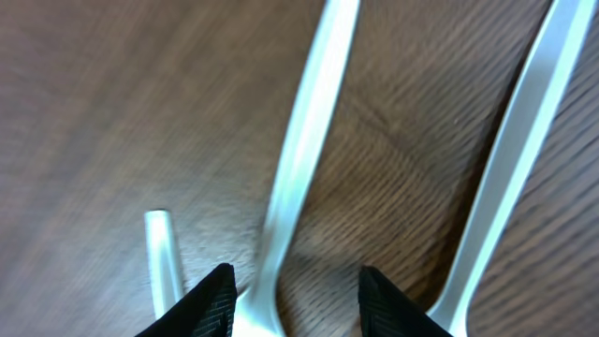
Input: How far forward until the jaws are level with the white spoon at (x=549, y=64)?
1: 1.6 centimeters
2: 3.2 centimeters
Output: 1
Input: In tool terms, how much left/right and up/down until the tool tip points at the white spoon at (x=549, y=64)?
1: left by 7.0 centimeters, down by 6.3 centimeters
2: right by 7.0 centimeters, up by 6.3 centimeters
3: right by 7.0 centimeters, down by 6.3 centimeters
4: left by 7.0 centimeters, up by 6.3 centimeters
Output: 2
